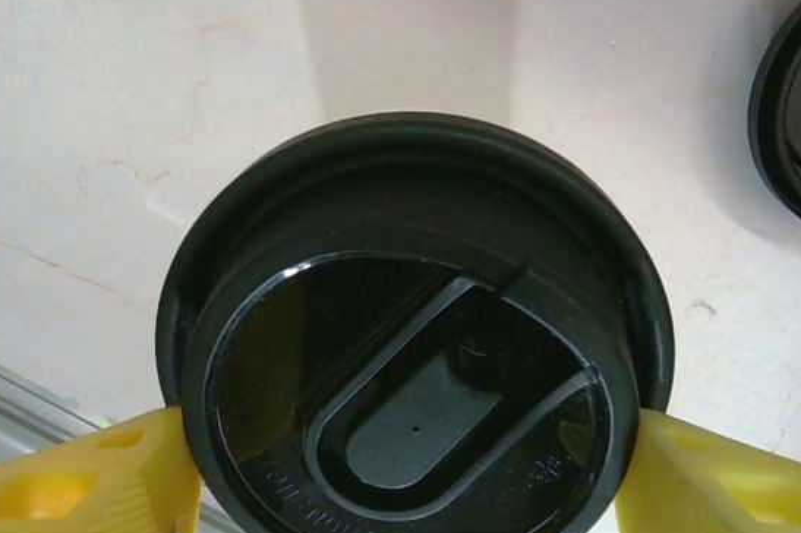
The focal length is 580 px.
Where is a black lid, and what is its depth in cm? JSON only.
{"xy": [415, 344], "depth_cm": 8.8}
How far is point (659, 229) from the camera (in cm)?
20.3
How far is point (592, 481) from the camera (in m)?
0.089
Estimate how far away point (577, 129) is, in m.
0.196
